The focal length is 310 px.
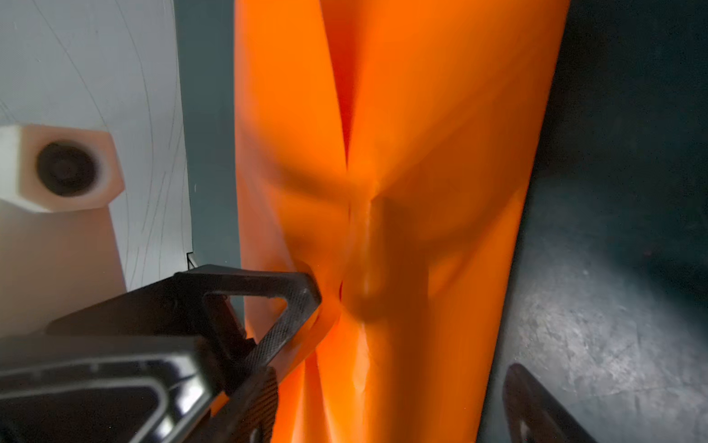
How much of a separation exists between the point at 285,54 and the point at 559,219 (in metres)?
0.13

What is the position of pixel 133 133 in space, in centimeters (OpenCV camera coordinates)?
(-42.5, -16.3, 63.1)

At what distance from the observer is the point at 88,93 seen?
22.65 inches

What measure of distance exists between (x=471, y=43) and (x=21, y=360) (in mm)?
157

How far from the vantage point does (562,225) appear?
0.411ft

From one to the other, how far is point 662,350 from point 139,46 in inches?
30.33

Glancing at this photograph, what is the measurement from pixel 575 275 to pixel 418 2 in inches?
4.70

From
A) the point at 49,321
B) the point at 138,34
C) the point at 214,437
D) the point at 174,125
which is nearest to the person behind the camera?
the point at 214,437

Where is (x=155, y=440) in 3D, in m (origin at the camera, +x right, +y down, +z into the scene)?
(-0.056, 0.059, 0.096)

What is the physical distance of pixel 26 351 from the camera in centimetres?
10.2

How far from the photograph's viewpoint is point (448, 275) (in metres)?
0.12

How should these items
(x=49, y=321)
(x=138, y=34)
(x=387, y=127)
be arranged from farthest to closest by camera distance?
(x=138, y=34) > (x=49, y=321) > (x=387, y=127)

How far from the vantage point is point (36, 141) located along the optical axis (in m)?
0.12

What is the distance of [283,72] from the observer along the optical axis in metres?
0.11

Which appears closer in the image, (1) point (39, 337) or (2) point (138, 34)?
(1) point (39, 337)

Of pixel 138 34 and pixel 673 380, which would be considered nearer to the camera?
pixel 673 380

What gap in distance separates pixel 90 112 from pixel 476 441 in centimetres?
74.4

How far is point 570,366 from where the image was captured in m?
0.13

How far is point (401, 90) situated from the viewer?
0.09m

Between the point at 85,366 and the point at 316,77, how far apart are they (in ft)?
0.34

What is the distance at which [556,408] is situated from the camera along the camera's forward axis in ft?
0.23

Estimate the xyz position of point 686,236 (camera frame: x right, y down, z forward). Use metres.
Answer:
(0.117, 0.005, 0.095)

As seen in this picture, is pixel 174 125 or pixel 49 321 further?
pixel 174 125
